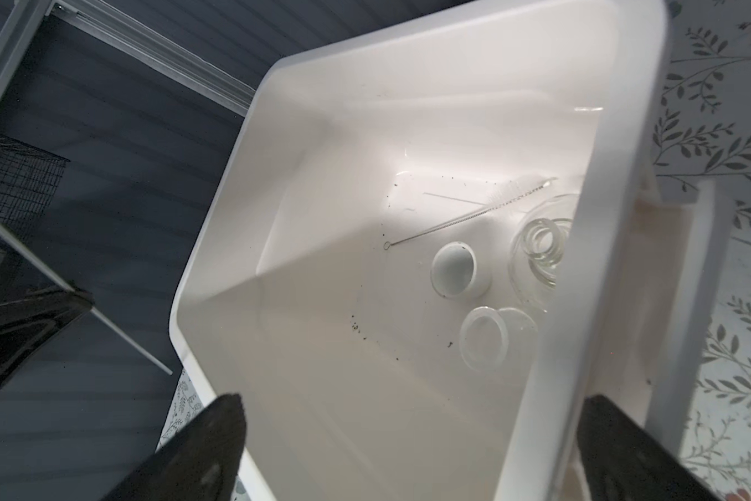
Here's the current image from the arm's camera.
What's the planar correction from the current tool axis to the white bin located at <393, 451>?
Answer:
left by 0.9 centimeters; down by 13.7 centimeters
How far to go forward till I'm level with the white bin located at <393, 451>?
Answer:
about 7.5 centimeters
